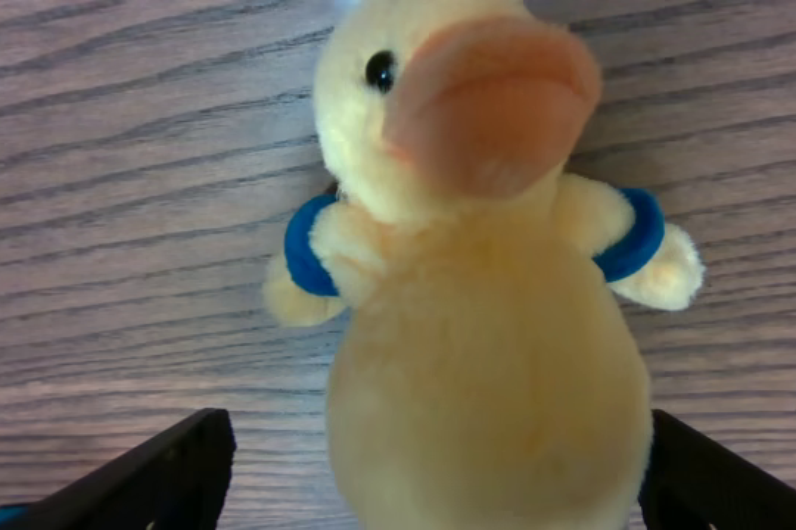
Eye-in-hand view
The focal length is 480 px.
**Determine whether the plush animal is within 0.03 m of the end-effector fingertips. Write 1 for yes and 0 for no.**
0

